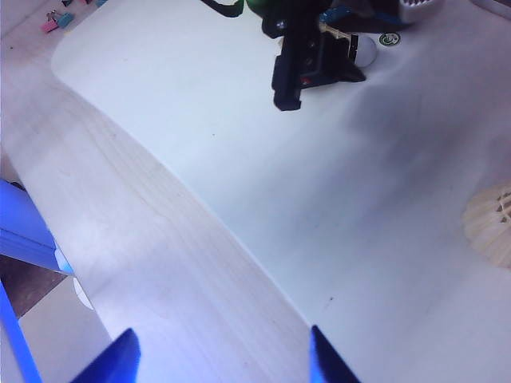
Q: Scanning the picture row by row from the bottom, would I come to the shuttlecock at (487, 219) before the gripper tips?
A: no
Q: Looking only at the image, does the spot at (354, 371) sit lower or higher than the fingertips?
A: lower
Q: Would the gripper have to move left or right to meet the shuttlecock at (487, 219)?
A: right
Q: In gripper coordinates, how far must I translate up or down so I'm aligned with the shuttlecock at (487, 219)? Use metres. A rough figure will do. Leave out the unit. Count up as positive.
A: -0.06
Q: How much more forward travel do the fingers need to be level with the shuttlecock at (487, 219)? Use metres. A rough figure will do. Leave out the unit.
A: 0.14
